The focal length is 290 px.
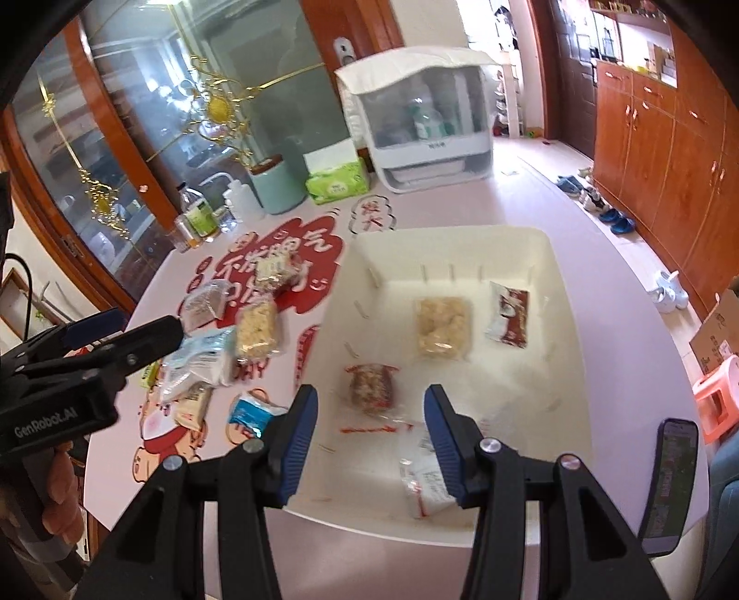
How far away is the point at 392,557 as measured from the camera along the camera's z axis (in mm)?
194

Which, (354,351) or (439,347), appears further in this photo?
(354,351)

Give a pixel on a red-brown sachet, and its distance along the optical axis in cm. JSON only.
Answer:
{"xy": [508, 314], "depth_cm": 29.8}

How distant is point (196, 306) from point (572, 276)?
61.8 centimetres

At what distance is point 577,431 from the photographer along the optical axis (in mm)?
165

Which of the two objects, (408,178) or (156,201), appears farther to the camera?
(156,201)

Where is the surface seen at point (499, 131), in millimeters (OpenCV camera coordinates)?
(1413, -2034, 2351)

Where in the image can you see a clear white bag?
(425, 480)

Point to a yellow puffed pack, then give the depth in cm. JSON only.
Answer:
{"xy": [444, 328], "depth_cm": 30.4}

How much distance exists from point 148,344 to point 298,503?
0.183 m

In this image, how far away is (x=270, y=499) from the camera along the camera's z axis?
6.4 cm

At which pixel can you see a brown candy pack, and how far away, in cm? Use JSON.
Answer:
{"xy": [372, 388], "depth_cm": 27.7}

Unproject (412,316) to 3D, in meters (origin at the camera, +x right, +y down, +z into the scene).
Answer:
(0.053, -0.001, 0.355)

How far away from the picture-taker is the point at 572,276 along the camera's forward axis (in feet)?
1.059

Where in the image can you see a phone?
(670, 485)

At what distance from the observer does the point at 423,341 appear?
0.999 ft

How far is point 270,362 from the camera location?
1.231ft

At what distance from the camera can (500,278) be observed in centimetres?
34.3

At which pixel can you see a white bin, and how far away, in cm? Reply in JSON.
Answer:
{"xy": [545, 259], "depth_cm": 27.5}

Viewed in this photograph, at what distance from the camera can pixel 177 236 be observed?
2.286 ft

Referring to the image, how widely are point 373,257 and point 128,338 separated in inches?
12.18

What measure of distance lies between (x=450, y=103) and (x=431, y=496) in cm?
59.7

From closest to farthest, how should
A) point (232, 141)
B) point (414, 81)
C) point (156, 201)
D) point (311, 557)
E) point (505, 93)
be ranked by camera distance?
point (311, 557) → point (414, 81) → point (232, 141) → point (156, 201) → point (505, 93)
